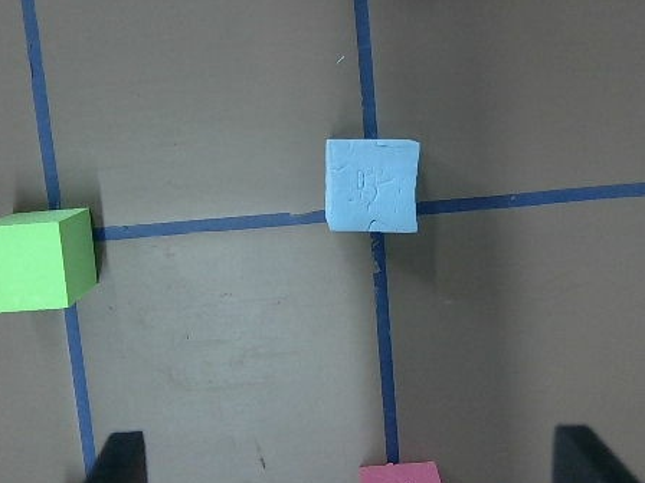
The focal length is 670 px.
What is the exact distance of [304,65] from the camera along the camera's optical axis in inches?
18.72

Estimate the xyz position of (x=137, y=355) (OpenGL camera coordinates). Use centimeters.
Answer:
(-14.3, -8.8, -51.5)

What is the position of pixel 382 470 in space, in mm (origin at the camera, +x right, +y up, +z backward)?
(45, -176, -526)

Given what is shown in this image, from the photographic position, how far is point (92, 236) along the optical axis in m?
0.50

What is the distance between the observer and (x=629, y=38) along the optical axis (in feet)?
1.55

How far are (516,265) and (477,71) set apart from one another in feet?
0.48

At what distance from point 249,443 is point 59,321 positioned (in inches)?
6.88

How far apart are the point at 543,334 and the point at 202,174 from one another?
0.28 m

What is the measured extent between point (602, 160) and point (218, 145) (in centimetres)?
27.9

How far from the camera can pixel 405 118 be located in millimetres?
483

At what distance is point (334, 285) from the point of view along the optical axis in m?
0.51

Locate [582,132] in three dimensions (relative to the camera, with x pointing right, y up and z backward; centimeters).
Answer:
(18.7, 7.9, -48.6)

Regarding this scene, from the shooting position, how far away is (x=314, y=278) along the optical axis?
0.50 meters

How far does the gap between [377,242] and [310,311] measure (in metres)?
0.07

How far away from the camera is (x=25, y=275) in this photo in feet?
1.44

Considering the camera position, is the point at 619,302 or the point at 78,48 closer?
the point at 78,48

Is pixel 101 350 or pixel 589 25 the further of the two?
pixel 101 350

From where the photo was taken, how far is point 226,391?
1.707 ft

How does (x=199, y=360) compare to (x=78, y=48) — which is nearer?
(x=78, y=48)

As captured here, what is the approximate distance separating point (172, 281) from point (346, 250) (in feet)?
0.44

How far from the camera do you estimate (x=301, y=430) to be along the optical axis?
52.6 cm
